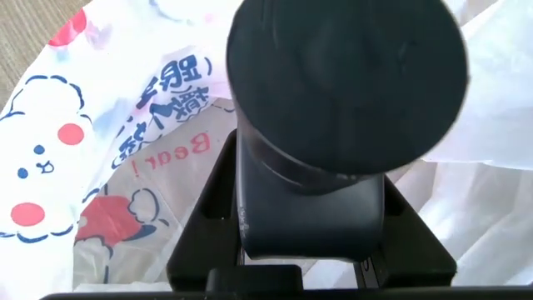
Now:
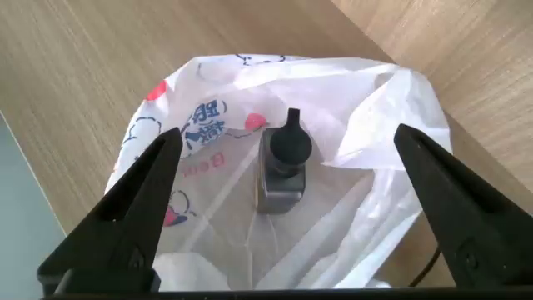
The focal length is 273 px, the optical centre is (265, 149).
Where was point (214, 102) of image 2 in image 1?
[191, 58]
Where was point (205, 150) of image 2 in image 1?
[182, 129]
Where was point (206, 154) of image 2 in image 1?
[183, 135]
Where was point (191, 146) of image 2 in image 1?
[163, 123]
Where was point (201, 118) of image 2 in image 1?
[173, 83]
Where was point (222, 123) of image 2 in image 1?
[206, 91]
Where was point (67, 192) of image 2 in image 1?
out of view
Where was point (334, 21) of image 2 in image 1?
out of view
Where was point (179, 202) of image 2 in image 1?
[145, 205]
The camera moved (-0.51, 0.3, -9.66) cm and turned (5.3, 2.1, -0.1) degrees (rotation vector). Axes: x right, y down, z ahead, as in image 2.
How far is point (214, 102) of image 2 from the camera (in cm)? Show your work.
Same point in image 1: (191, 58)
Lens distortion: small
Corrected for the turn = (191, 58) rotated by (-5.3, -2.1, 0.1) degrees = (182, 84)
Shift in x = 182 - 214 = -32 px
Pixels from centre = 182 - 265 = -83 px
Depth = (focal length * move right - pixels from centre * move ahead) / shift = (273 * (-0.51) - (-83) * (-9.66)) / (-32) = (-139.23 - 801.78) / (-32) = -941.01 / (-32) = 29.4 cm
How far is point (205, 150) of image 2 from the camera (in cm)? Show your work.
Same point in image 1: (182, 129)
Lens distortion: small
Corrected for the turn = (182, 129) rotated by (-5.3, -2.1, 0.1) degrees = (171, 154)
Shift in x = 171 - 205 = -34 px
Pixels from centre = 171 - 265 = -94 px
Depth = (focal length * move right - pixels from centre * move ahead) / shift = (273 * (-0.51) - (-94) * (-9.66)) / (-34) = (-139.23 - 908.04) / (-34) = -1047.27 / (-34) = 30.8 cm
